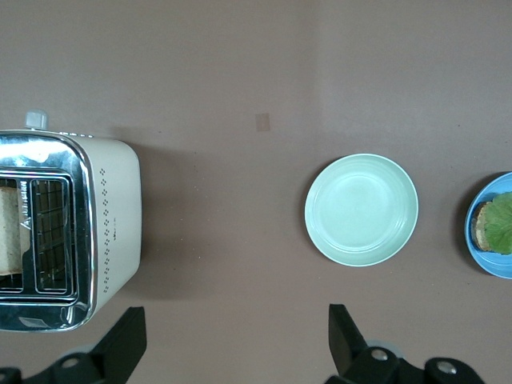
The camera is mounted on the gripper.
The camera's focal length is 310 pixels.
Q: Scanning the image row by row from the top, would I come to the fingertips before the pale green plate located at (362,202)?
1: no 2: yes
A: 1
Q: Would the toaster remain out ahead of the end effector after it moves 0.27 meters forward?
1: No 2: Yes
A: 1
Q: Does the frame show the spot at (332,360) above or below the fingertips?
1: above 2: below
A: 2
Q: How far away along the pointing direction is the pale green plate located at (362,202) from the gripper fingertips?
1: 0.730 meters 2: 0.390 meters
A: 2
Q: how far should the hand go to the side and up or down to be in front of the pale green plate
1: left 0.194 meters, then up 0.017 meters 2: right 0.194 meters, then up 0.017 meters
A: 2
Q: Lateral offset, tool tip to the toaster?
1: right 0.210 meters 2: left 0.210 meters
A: 2
